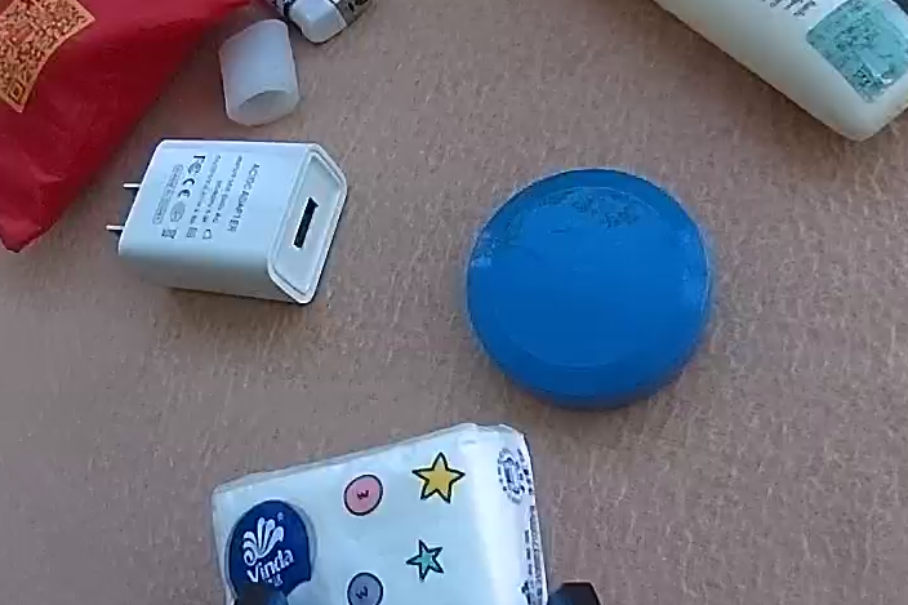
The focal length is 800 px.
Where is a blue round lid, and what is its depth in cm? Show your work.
Location: (591, 287)
Endpoints: (464, 289), (712, 289)
Apparent size = 712 − 464 = 248 px
Physical size ≈ 4.9 cm
Distance = focal length × physical size ÷ apparent size = 800 × 4.9 ÷ 248 = 15.8 cm
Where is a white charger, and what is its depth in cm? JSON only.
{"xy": [236, 222], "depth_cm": 17.3}
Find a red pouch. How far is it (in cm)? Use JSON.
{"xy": [75, 48], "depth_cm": 18.6}
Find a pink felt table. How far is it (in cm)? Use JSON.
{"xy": [862, 538], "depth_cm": 13.3}
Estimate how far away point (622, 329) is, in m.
0.146
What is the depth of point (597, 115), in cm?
17.4
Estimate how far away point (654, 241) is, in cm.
14.8
